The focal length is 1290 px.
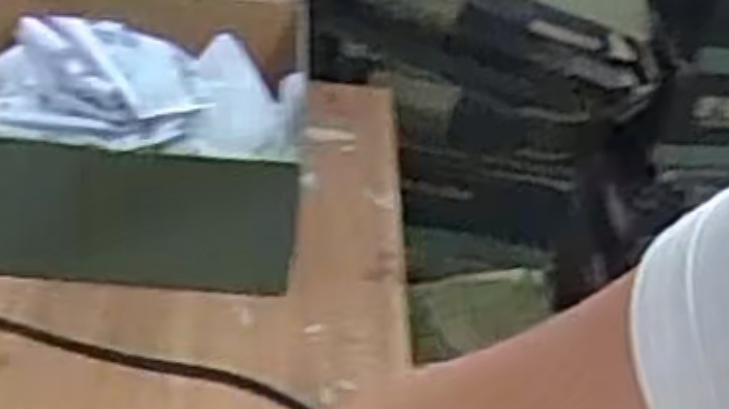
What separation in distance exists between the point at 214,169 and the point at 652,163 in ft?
2.148

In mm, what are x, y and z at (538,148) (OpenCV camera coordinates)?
(190, -62, 1414)

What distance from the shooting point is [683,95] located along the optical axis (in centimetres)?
137.9

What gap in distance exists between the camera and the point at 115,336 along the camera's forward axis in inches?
37.68

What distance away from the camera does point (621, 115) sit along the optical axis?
1335 millimetres

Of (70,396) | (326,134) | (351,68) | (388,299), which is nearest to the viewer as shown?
(70,396)

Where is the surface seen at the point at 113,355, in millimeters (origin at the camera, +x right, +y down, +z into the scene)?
(-181, 109, 934)

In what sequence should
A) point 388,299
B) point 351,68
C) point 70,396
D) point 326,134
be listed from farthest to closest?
point 351,68, point 326,134, point 388,299, point 70,396

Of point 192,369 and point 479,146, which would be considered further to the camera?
point 479,146

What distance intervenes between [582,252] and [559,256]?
1.10 inches

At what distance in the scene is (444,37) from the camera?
1291 millimetres

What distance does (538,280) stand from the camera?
149.0 centimetres

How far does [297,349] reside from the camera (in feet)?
3.200

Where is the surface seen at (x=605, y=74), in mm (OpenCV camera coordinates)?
(244, -132, 1302)

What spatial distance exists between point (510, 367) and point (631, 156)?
1057 millimetres

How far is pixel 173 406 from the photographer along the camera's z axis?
2.981 ft

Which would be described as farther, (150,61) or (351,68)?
(351,68)

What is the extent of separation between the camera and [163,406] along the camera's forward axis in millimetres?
909

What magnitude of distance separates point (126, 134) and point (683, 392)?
2.146 feet

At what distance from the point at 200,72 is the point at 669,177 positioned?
656mm

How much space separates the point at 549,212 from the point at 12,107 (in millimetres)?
695

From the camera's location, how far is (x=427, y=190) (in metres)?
1.426

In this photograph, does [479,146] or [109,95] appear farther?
[479,146]
